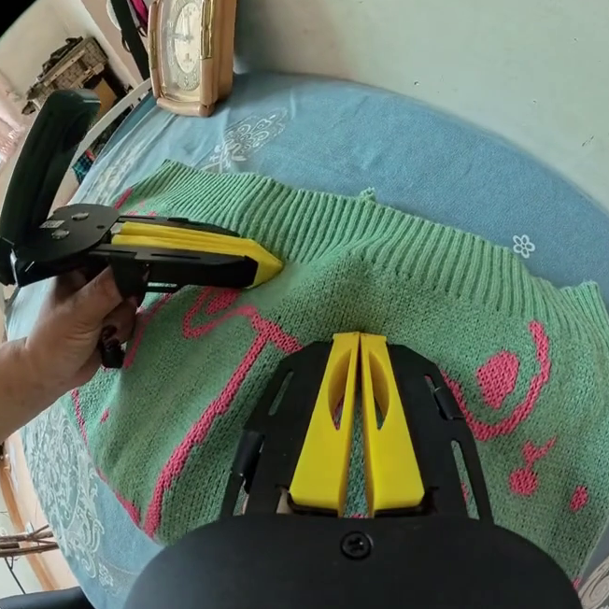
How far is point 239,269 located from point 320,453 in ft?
0.42

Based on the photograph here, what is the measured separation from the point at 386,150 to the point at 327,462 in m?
0.28

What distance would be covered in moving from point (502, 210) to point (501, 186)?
3.1cm

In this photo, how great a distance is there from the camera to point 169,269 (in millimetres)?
147

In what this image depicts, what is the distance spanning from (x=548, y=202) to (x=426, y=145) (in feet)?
0.44

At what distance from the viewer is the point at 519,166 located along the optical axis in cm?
18.5

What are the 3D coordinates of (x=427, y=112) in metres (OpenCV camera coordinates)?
(0.130, -0.235, 0.245)

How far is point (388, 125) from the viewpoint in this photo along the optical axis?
0.25 meters

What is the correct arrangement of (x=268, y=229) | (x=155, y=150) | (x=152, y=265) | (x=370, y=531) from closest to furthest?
(x=370, y=531)
(x=152, y=265)
(x=268, y=229)
(x=155, y=150)

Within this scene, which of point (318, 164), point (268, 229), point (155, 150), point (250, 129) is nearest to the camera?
point (268, 229)

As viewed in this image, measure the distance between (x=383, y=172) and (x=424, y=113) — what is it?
0.12 metres

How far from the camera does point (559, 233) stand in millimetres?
152

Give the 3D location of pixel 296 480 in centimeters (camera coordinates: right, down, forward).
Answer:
(-0.4, 4.5, 5.8)

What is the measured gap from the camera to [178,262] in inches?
5.81

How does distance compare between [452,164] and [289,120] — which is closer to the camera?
[452,164]

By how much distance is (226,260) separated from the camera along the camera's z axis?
0.530 ft

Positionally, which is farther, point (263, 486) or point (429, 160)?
point (429, 160)

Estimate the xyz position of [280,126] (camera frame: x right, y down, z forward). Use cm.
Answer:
(-4.1, -23.4, 31.1)

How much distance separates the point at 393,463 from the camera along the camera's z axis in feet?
0.19

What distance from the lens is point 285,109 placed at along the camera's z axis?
0.33 meters

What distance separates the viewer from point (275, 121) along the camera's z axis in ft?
1.05

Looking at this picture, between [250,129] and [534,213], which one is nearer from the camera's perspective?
[534,213]

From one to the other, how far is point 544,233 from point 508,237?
0.04 m
